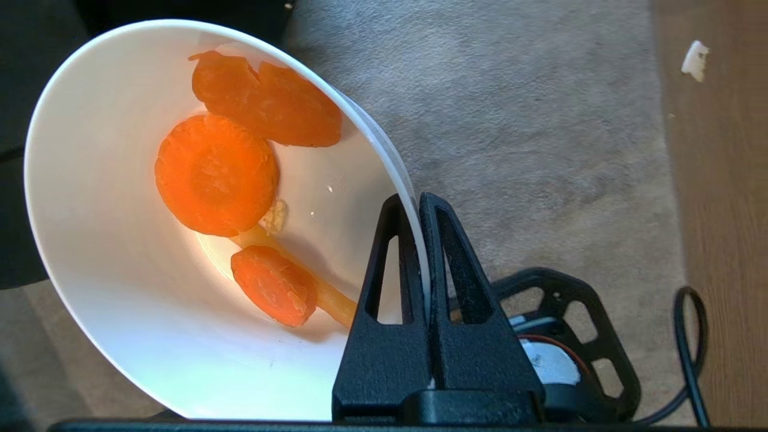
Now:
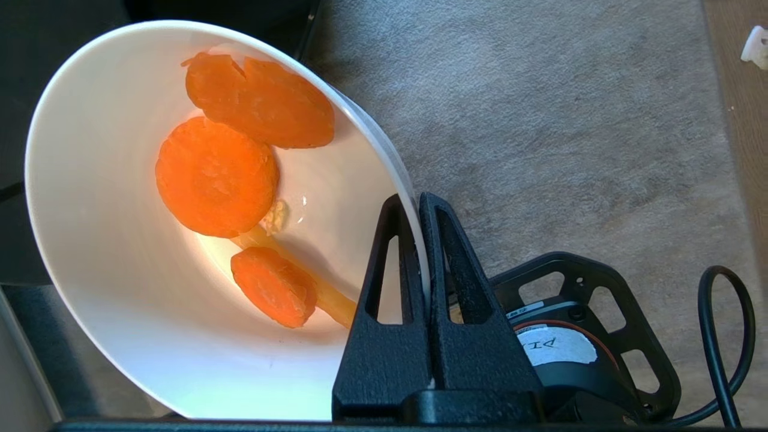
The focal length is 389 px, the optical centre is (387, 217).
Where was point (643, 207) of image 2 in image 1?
[592, 205]
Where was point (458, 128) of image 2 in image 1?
[422, 123]
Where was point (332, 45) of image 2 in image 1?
[293, 30]
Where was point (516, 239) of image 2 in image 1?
[475, 233]
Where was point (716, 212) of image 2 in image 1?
[654, 211]
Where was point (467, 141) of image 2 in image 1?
[431, 136]
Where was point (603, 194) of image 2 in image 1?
[558, 192]
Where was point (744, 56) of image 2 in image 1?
[684, 68]
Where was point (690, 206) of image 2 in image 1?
[632, 205]
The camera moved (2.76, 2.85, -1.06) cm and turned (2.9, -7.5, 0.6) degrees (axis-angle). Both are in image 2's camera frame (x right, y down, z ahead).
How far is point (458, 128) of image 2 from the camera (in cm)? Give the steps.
Same point in image 1: (422, 123)
Lens distortion: small
Corrected for the turn = (422, 123) rotated by (-2.9, 7.5, -0.6) degrees = (473, 141)
Disparity in x = 473 - 458 = 15 px
Pixels from centre = 473 - 387 = 86 px
Depth = (focal length * move right - pixels from centre * move ahead) / disparity = (389 * 2.76 - 86 * (-1.06)) / 15 = (1073.64 - (-91.16)) / 15 = 1164.8 / 15 = 77.7 cm
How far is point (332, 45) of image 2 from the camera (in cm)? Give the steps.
Same point in image 1: (293, 30)
Lens distortion: small
Corrected for the turn = (293, 30) rotated by (-2.9, 7.5, -0.6) degrees = (345, 58)
Disparity in x = 345 - 332 = 13 px
Pixels from centre = 345 - 387 = -42 px
Depth = (focal length * move right - pixels from centre * move ahead) / disparity = (389 * 2.76 - (-42) * (-1.06)) / 13 = (1073.64 - 44.52) / 13 = 1029.12 / 13 = 79.2 cm
